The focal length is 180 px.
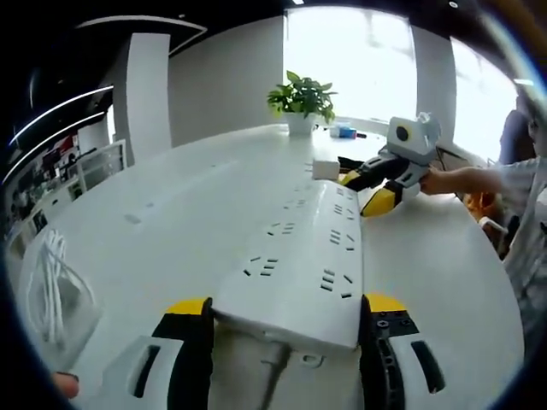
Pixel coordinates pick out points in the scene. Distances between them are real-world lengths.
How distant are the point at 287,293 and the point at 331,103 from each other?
3.281ft

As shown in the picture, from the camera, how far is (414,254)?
157 millimetres

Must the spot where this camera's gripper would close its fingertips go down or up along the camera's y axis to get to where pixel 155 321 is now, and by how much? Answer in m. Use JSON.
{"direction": "down", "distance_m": 0.031}

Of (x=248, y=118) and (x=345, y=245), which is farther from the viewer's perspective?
(x=248, y=118)

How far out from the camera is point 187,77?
7.040ft

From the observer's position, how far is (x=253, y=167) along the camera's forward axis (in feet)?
1.28

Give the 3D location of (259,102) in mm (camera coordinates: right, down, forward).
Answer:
(-315, -1574, 2128)

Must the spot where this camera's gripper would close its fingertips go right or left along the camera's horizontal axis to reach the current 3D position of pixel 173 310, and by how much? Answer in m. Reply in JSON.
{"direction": "left", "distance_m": 0.057}

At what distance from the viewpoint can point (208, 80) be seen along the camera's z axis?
6.952 ft

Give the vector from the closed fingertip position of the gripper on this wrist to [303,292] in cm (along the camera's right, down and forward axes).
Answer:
(1.5, -0.8, -3.1)

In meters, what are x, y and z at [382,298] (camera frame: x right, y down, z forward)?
(0.061, 0.050, 0.090)

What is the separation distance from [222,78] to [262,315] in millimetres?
3050

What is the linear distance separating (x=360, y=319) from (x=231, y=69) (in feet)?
9.87

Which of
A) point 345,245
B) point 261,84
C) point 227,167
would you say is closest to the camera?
point 345,245

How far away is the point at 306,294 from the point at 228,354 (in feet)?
0.21

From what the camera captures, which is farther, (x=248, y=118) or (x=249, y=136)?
(x=248, y=118)

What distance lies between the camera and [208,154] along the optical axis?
0.55 m

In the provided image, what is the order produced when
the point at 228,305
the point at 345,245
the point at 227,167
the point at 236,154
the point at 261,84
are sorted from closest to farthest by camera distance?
the point at 228,305 < the point at 345,245 < the point at 227,167 < the point at 236,154 < the point at 261,84

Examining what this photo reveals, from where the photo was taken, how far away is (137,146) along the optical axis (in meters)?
1.67

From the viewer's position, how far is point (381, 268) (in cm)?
14.6

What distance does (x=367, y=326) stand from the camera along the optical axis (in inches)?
2.76

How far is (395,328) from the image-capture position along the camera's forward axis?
0.06 meters

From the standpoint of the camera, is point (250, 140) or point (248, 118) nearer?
point (250, 140)

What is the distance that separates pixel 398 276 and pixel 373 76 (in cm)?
245.3

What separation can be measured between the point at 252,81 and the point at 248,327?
274.0 cm

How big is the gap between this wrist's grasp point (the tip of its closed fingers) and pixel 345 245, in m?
0.06

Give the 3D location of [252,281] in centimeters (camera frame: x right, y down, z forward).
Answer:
(-1.8, 3.9, 10.3)
